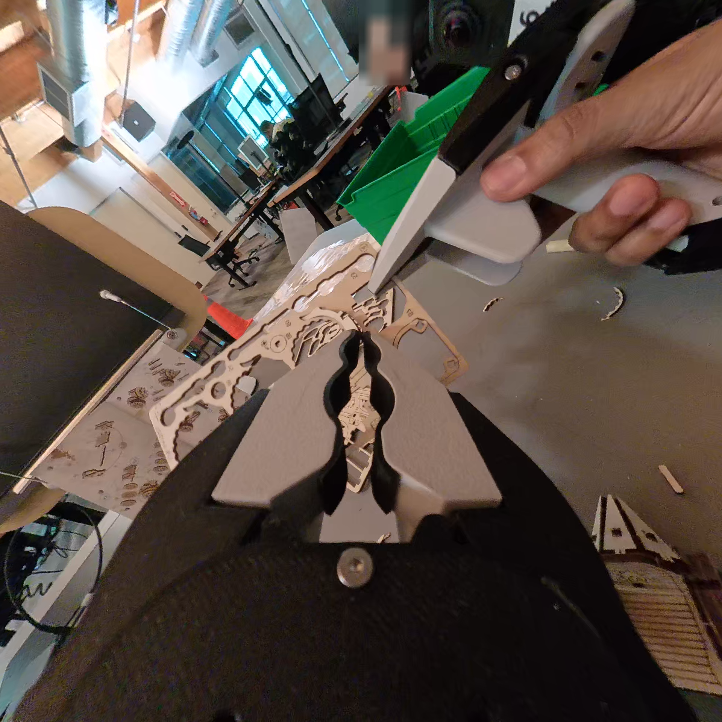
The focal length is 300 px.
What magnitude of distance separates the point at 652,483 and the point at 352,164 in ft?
18.916

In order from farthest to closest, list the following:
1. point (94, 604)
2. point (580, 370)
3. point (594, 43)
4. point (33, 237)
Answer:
point (33, 237) > point (580, 370) > point (594, 43) > point (94, 604)

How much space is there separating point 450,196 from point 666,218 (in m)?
0.087

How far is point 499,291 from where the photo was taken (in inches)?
10.89

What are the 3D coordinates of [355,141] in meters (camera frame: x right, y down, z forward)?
(-0.046, -1.722, 2.378)

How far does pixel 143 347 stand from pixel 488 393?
39.5cm

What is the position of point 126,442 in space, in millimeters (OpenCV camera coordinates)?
(-258, 89, 334)

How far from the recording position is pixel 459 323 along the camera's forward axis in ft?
0.935

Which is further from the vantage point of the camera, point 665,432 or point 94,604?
point 665,432

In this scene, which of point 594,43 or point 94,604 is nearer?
point 94,604

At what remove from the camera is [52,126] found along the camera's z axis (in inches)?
178.37

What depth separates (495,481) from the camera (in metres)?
0.068

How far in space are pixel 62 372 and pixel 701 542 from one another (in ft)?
1.738

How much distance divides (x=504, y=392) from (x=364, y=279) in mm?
133

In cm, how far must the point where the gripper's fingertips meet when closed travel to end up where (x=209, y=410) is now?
30.0

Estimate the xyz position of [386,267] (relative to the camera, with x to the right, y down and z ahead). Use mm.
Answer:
(13, -47, 151)

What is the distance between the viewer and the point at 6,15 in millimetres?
2811

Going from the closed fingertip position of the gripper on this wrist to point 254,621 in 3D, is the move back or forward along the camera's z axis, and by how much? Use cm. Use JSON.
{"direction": "back", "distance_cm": 10.8}

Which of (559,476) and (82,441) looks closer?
(559,476)

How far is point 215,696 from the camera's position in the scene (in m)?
0.038

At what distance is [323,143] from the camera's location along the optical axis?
252.4 centimetres

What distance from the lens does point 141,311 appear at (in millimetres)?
382

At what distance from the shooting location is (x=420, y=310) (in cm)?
15.7

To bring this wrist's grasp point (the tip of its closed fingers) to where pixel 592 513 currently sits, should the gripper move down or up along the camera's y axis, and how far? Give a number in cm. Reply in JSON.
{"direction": "down", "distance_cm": 9.0}

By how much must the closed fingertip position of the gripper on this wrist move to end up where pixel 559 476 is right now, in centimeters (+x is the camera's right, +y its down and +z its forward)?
(11.0, 7.8, 1.5)

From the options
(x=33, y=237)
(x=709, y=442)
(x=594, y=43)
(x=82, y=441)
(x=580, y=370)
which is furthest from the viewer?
(x=33, y=237)

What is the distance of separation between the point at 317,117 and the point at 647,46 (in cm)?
338.4
